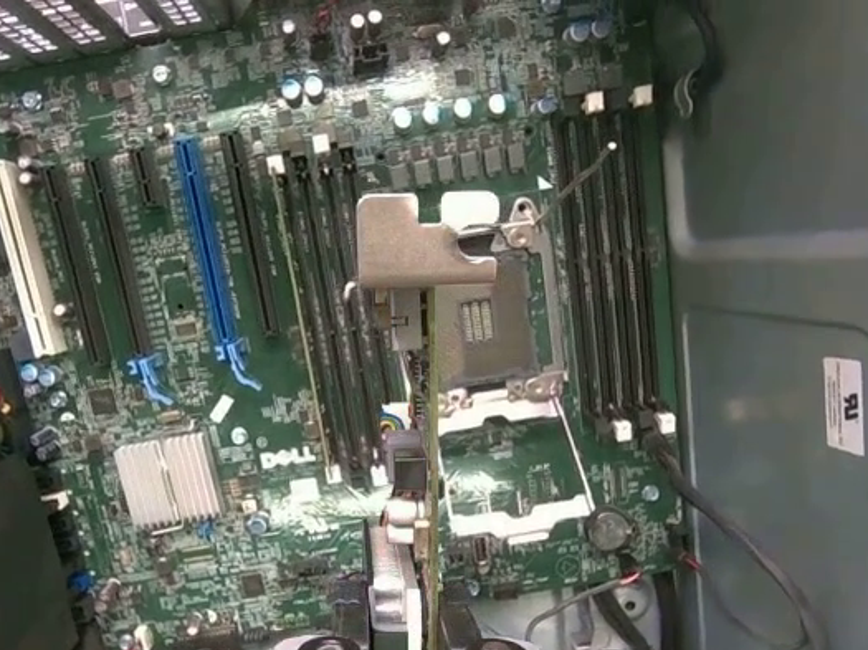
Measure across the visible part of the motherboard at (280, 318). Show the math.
True size ≈ 30.6 cm
Edge pixels: (18, 364), (663, 252)
Size in the image = √((663 - 18)² + (364 - 252)²) = 655 px
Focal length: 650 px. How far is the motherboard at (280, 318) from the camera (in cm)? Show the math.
Distance from the camera = focal length × true size / size in the image = 650 × 30.6 / 655 = 30.4 cm
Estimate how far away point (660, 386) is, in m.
0.310
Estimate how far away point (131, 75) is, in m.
0.283
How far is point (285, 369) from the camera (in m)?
0.309
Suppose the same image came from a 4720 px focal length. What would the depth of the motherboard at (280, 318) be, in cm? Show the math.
Distance from the camera = focal length × true size / size in the image = 4720 × 30.6 / 655 = 220.5 cm
